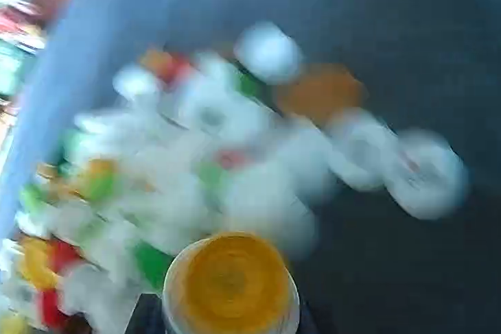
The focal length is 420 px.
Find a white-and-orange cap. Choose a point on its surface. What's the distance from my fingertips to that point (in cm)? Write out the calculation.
Where the fingertips would meet: pixel (228, 315), depth ~ 12.9 cm
White-and-orange cap: pixel (230, 300), depth ~ 11.1 cm
Ahead = object depth - fingertip depth = 11.1 - 12.9 = -1.8 cm
Right of the fingertips ~ 0.0 cm
Down from the fingertips ~ -0.9 cm
Distance = sqrt(ahead**2 + right**2 + down**2) = sqrt((-1.8)**2 + 0.0**2 + (-0.9)**2) = 2.0 cm
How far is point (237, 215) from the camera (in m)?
0.16
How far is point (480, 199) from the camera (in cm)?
12.9
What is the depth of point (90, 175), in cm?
26.4
